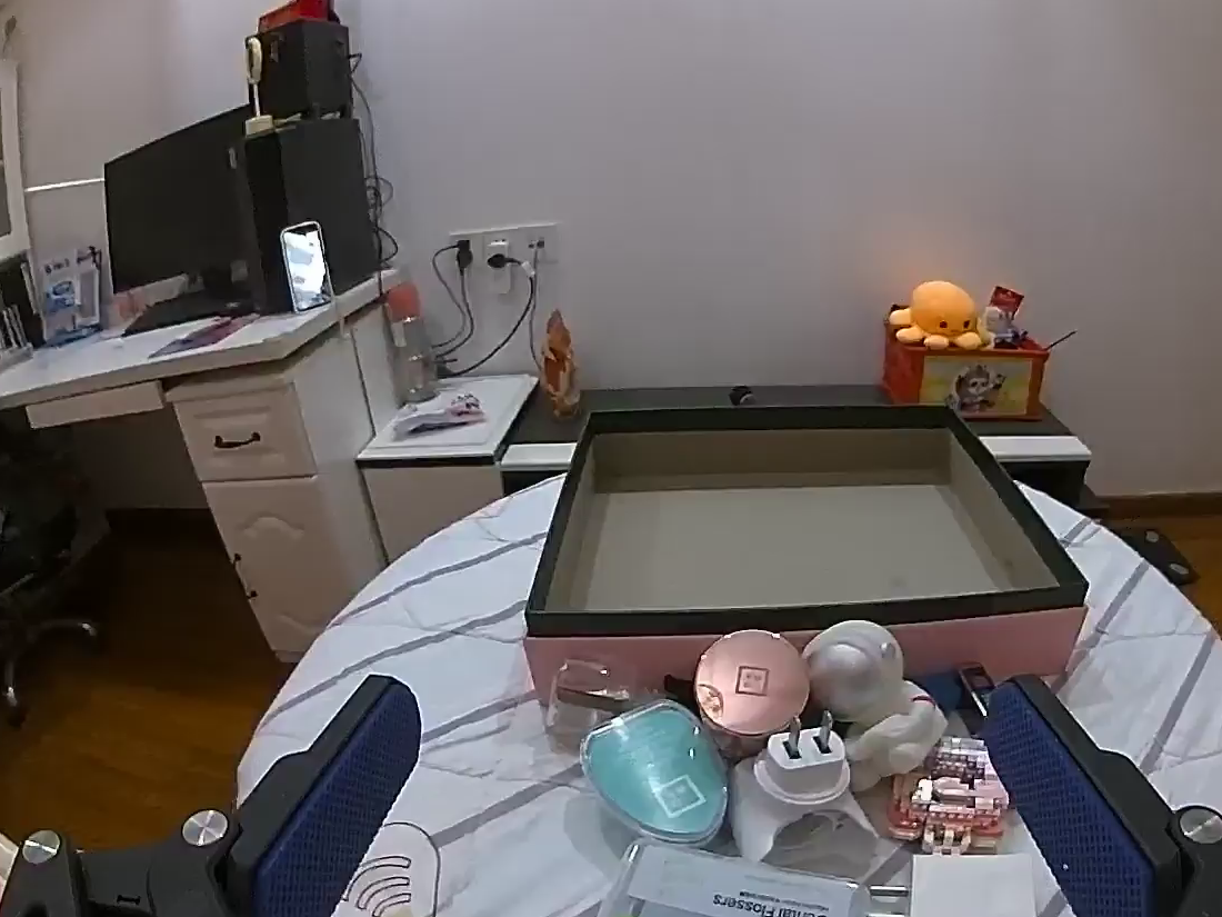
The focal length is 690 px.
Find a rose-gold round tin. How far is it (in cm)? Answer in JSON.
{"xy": [750, 679], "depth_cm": 26.3}
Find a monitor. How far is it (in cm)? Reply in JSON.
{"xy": [181, 218], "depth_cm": 117.6}
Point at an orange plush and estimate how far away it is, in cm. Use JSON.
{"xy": [948, 318], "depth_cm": 129.1}
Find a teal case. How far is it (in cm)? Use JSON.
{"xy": [655, 779], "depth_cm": 25.5}
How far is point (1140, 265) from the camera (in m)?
1.415
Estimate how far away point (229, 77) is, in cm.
117.3
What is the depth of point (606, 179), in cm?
135.6
